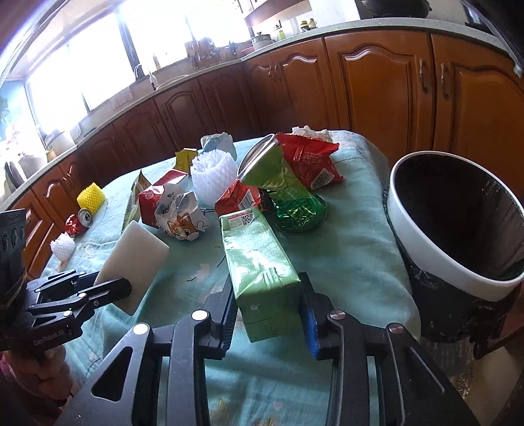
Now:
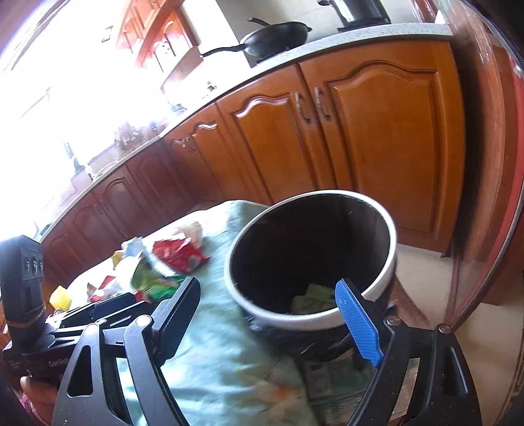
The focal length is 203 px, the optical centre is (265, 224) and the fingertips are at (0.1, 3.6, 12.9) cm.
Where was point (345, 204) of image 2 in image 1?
[484, 183]
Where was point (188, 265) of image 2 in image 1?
[315, 180]
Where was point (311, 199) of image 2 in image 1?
[460, 163]
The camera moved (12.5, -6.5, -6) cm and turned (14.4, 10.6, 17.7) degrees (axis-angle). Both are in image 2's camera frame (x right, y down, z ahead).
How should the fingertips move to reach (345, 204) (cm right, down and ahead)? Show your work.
Match in image 1: (484, 183)
Lens distortion: too large to triangulate
Estimated depth: about 26.8 cm
Right of the camera: about 11.1 cm
Down from the camera: about -2.7 cm
Offset = (right, down, depth) - fingertips = (11.1, -2.7, 26.8) - (0.1, 3.6, 12.9) = (11.0, -6.3, 13.9) cm
Would the fingertips close on that exact spot? no
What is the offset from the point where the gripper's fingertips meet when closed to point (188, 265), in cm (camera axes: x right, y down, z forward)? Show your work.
Match in image 1: (315, 180)
Lens distortion: too large to triangulate
Estimated depth: about 28.9 cm
Right of the camera: about -11.8 cm
Down from the camera: about 6.3 cm
Offset = (right, down, depth) - fingertips = (-11.8, 6.3, 28.9) - (0.1, 3.6, 12.9) = (-11.9, 2.7, 16.0) cm
Would the fingertips close on that exact spot? no
